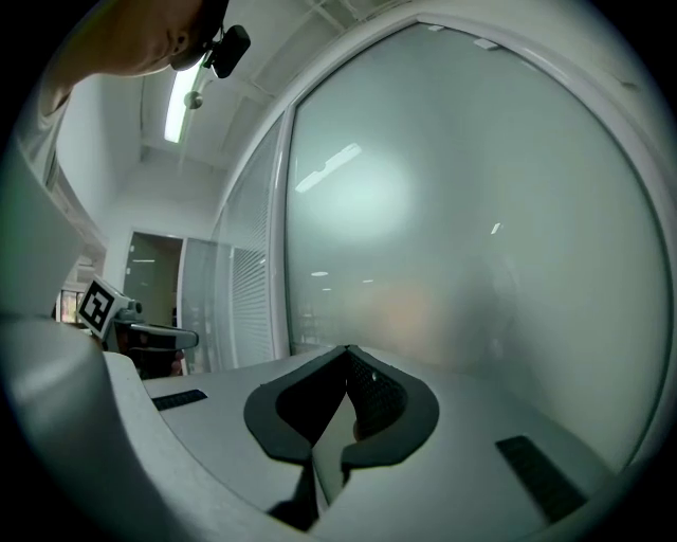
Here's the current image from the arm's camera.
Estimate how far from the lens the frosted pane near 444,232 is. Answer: about 22.7 cm
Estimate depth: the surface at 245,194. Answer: about 86.3 cm
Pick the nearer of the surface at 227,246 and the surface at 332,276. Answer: the surface at 332,276
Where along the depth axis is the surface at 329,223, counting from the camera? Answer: about 39.8 cm
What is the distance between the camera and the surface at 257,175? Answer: about 76.9 cm
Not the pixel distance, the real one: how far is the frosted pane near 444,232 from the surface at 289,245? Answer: about 44.0 cm
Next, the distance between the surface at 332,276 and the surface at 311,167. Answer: about 37.9 cm
